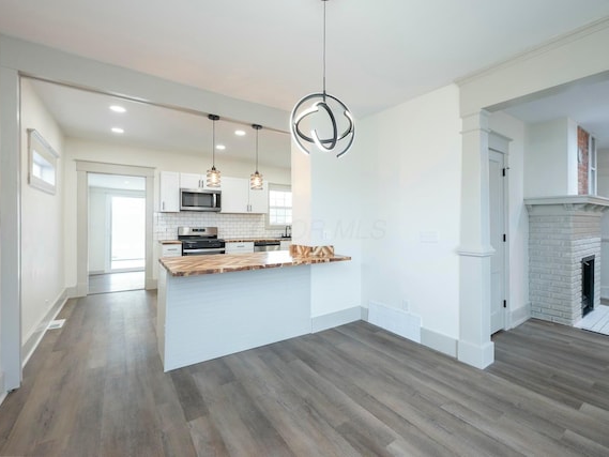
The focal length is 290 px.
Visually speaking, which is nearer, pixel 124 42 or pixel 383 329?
pixel 124 42

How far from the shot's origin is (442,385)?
2261 mm

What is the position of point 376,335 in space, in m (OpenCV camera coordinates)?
(0.84, 1.24, 3.30)

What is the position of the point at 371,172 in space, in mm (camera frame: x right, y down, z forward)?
(880, -719, 3690)

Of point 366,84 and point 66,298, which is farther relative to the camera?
point 66,298

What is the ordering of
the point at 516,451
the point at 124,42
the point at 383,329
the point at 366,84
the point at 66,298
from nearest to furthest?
1. the point at 516,451
2. the point at 124,42
3. the point at 366,84
4. the point at 383,329
5. the point at 66,298

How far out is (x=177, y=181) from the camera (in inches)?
215

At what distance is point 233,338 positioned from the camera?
2920 mm

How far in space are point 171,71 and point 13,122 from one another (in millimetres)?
1224

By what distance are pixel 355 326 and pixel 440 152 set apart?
7.39ft

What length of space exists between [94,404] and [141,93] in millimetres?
2528

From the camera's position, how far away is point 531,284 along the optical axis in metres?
3.85

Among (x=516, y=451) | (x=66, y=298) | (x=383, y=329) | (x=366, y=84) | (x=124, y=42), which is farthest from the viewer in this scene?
(x=66, y=298)

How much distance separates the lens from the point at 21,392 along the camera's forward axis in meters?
2.27

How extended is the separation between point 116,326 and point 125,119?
270 centimetres

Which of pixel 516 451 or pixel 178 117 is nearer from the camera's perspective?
pixel 516 451

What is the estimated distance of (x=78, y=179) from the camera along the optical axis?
5.03 meters

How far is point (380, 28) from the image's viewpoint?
2007mm

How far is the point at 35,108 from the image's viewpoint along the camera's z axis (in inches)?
130

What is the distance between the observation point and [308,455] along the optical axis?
161 cm

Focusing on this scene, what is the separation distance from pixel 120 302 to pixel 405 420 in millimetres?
4635

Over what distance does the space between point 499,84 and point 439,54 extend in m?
0.62

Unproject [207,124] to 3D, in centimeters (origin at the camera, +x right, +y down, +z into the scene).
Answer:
(-136, -146, 412)
